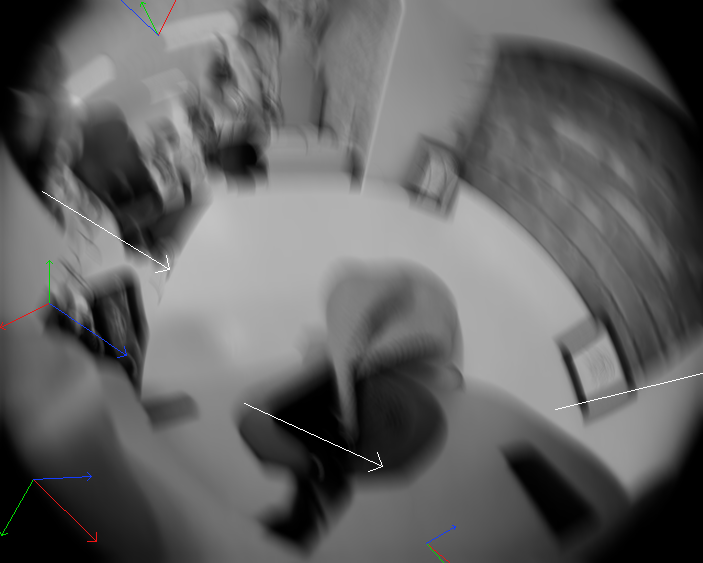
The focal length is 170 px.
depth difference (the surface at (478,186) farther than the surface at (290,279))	19.9 centimeters
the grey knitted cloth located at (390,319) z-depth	9.6 centimeters
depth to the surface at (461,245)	29.8 centimeters
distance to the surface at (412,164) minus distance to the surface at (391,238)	13.5 centimeters
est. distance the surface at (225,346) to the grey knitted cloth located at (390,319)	13.9 centimeters
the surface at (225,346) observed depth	11.9 centimeters
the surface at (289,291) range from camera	16.4 centimeters
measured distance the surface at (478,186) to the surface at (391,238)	38.1 centimeters
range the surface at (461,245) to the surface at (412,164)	27.1 centimeters
